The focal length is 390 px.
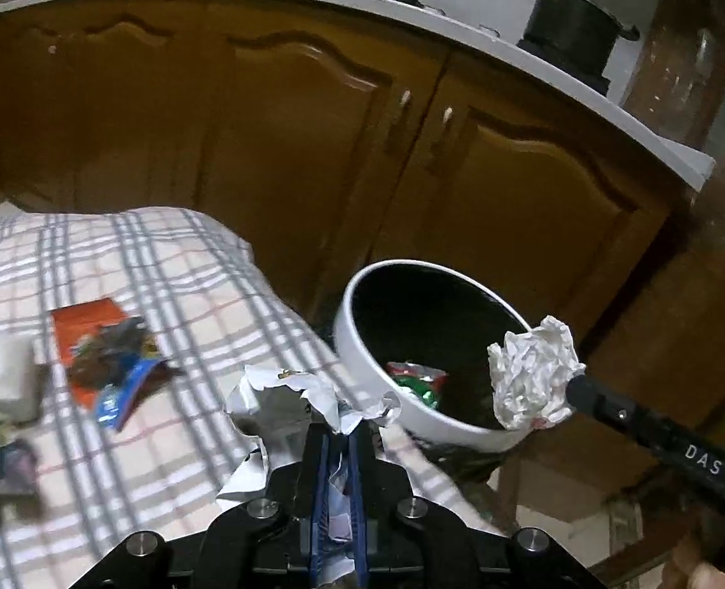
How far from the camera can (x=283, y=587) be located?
58 mm

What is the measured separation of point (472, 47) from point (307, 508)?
622mm

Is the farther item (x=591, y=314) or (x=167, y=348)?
(x=591, y=314)

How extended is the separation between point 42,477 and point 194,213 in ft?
1.026

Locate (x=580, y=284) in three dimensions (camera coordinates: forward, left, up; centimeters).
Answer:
(64.5, -40.1, 2.8)

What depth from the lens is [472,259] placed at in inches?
27.12

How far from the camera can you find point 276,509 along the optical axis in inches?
2.85

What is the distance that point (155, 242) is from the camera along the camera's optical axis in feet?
1.024

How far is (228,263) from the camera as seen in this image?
0.318 metres

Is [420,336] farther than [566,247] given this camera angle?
No

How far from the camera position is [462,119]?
572 millimetres

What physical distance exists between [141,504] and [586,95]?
0.679 metres

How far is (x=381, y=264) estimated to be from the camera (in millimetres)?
364

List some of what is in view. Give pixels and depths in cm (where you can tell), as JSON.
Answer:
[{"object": "white paper ball", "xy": [534, 377], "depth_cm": 21.8}, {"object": "crumpled silvery wrapper", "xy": [283, 409]}, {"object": "white bin", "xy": [385, 387]}, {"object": "checked cloth", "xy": [162, 272], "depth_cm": 29.3}, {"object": "blue wrapper", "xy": [127, 396], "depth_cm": 19.2}, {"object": "orange packet", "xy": [89, 329], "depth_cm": 18.3}]

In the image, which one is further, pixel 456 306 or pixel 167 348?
pixel 456 306

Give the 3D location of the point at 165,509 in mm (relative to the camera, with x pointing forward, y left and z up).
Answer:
(160, 100, -108)

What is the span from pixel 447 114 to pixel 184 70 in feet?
1.664

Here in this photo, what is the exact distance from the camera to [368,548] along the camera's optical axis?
6.5 centimetres
